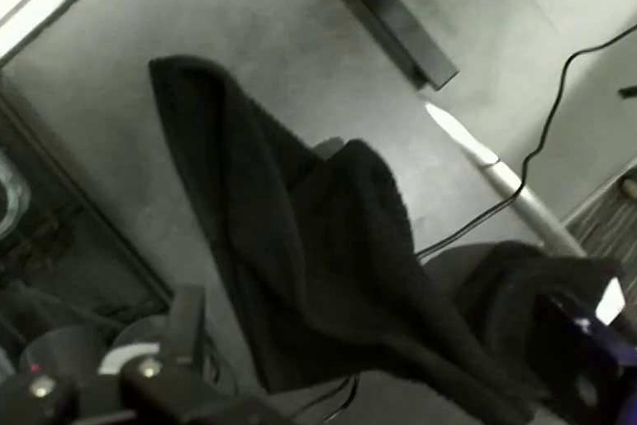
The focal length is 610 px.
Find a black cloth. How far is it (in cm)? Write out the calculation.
Position in the image: (343, 311)
Opposite edges: (234, 310), (403, 204)
Size in pixels = sqrt((403 - 234)^2 + (310 - 204)^2) = 199 px
Actual size ≈ 17.0 cm
Depth = focal length * actual size / size in pixels = 610 * 17.0 / 199 = 52.1 cm
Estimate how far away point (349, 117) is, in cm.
52.9
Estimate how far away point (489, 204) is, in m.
0.549
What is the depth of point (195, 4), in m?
0.503
